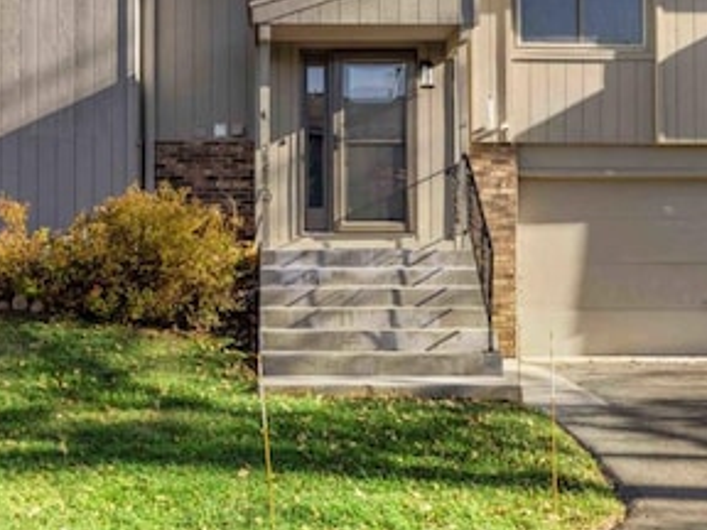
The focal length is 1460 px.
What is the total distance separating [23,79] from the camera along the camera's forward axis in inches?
614

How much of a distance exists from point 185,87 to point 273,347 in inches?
174

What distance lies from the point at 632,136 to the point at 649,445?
5.80 meters

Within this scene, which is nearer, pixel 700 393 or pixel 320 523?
pixel 320 523

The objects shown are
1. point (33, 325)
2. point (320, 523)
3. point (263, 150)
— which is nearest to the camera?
point (320, 523)

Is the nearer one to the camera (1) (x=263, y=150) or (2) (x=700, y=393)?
(2) (x=700, y=393)

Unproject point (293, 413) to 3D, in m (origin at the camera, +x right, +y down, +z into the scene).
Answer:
(-0.45, 1.11, 11.11)

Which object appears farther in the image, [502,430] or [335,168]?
[335,168]

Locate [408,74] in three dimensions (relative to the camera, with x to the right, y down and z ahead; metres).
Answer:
(0.60, -2.07, 15.71)

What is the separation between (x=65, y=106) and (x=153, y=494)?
7384 millimetres

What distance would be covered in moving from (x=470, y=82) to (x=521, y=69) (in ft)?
2.00

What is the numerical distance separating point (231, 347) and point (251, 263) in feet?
5.92

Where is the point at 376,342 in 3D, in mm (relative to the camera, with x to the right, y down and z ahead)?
(202, 662, 12648)

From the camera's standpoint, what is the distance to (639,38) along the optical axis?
15.9 m

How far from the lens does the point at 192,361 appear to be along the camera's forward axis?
12273 millimetres

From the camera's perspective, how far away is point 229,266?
13617 millimetres

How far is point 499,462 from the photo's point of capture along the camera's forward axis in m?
10.1

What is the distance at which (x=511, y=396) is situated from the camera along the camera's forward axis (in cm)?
1169

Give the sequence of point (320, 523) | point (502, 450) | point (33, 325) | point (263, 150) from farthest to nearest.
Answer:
1. point (263, 150)
2. point (33, 325)
3. point (502, 450)
4. point (320, 523)

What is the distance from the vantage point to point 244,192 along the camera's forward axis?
15.8m

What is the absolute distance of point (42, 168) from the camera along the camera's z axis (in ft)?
51.4

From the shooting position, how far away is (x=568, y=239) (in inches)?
635

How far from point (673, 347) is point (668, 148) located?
2189 millimetres
